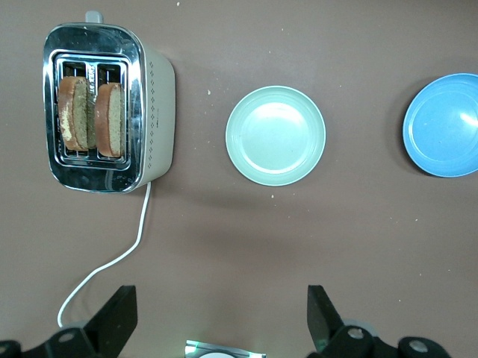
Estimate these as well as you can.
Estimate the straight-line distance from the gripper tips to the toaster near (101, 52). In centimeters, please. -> Roughly 39.6 cm
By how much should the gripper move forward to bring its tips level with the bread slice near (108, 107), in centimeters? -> Roughly 23.7 cm
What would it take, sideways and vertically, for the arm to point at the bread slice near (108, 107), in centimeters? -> 16.9 cm left; 14.3 cm up
